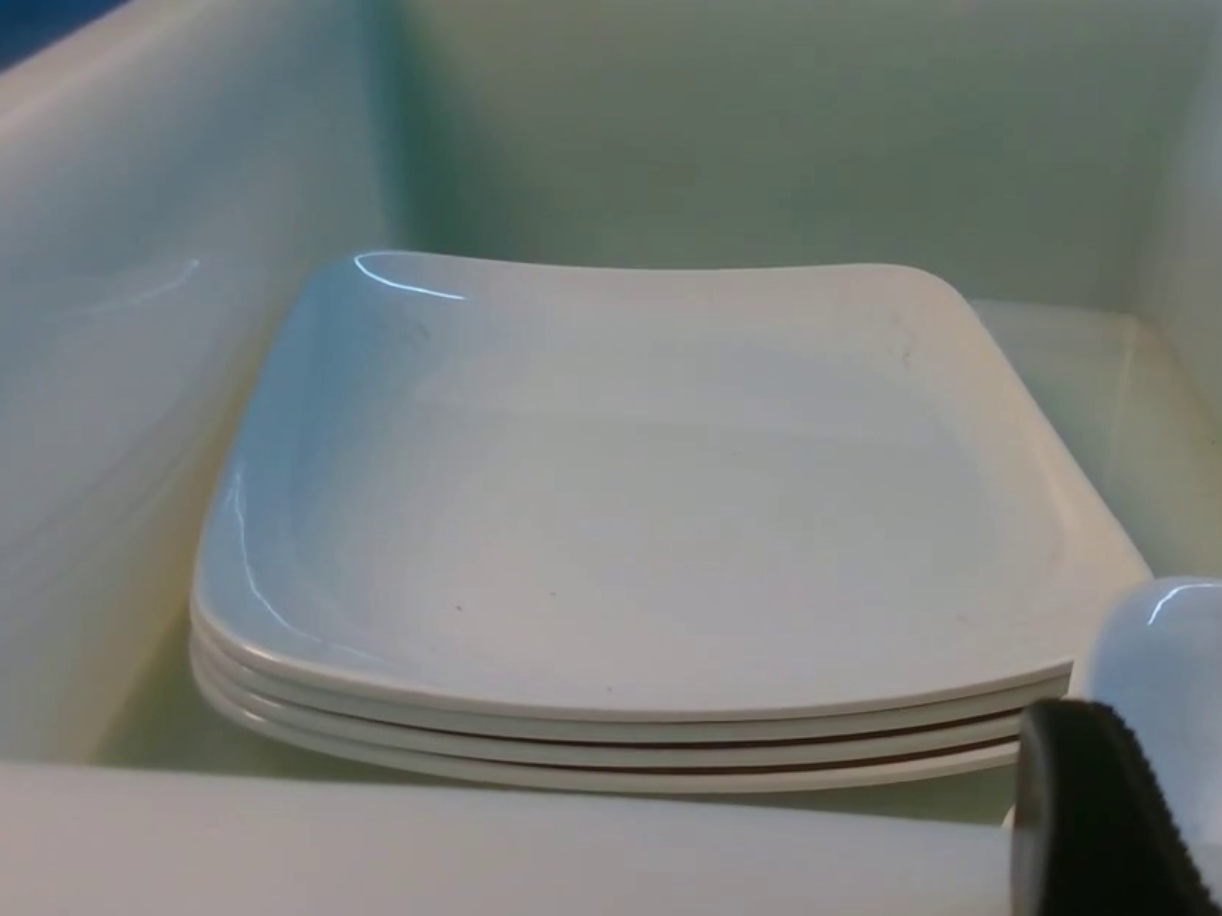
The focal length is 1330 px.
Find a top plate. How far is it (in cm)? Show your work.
Pixel: (621, 495)
Endpoints: (222, 478), (1101, 502)
Apparent size = √((1101 − 222)² + (502 − 478)²) = 879 px
Physical size ≈ 23.3 cm
Distance from the camera = focal length × physical size ÷ apparent size = 1330 × 23.3 ÷ 879 = 35.3 cm
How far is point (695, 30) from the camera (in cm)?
52.8
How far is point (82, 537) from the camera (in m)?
0.318
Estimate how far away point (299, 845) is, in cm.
10.0
